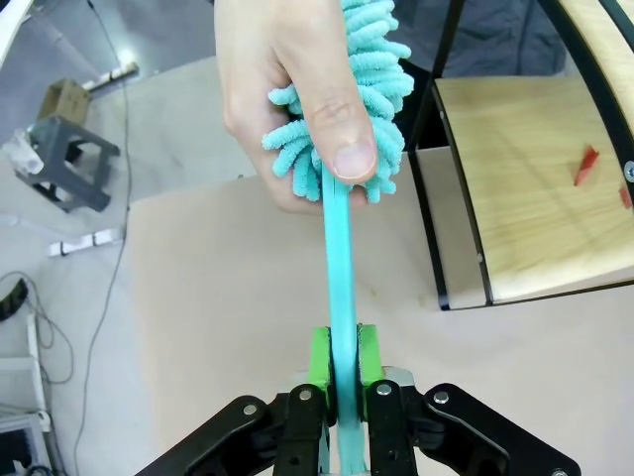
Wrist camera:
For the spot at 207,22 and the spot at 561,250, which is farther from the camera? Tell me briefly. Probably the spot at 207,22.
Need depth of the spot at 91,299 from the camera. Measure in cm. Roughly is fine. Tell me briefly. About 138 centimetres from the camera.
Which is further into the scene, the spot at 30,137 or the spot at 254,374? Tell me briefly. The spot at 30,137, by depth.
